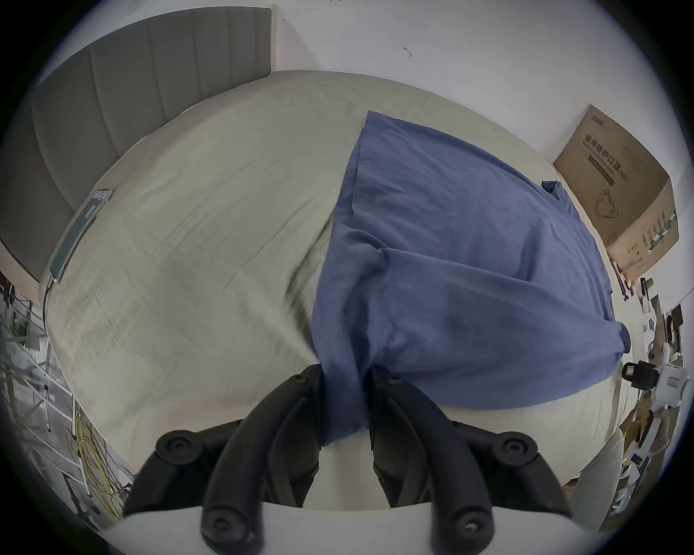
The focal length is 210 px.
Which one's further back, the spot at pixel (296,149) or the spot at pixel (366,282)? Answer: The spot at pixel (296,149).
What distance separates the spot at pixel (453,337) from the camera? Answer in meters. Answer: ~0.15m.
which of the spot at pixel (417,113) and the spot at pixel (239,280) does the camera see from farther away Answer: The spot at pixel (417,113).
